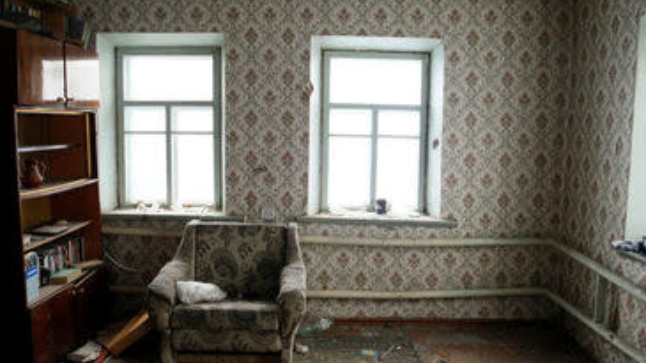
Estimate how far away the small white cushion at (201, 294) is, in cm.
346.7
